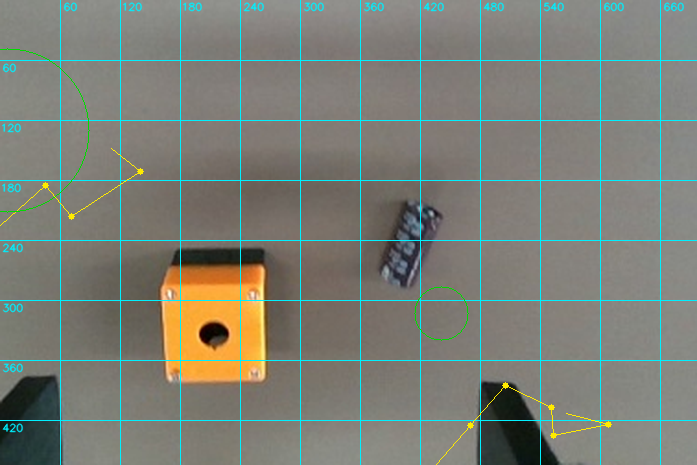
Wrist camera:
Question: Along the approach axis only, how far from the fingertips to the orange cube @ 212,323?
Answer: The forward offset of the orange cube @ 212,323 from the gripper's fingertips along the approach axis is 35.1 centimeters.

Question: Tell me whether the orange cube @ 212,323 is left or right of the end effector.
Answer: The orange cube @ 212,323 lies to the gripper's left.

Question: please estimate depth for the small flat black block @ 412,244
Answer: The small flat black block @ 412,244 is at a depth of 54.1 centimeters.

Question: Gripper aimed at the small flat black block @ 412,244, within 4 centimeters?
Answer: No

